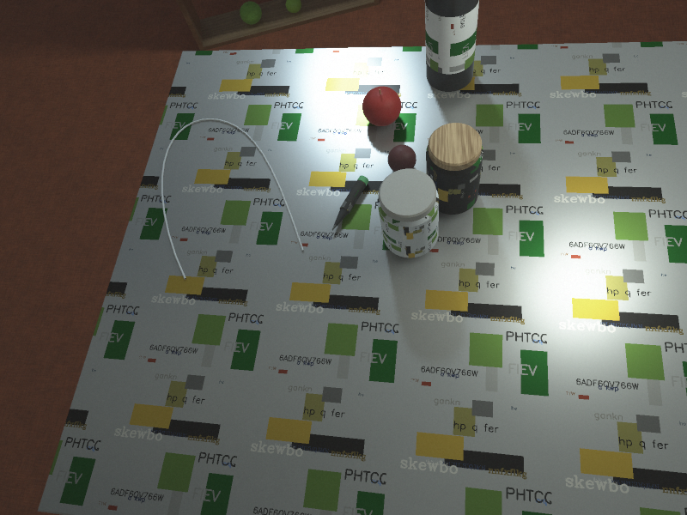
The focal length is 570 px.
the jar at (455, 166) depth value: 721 mm.
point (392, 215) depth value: 714 mm.
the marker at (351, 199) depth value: 848 mm.
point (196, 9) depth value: 2338 mm.
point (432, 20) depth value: 816 mm.
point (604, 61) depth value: 911 mm.
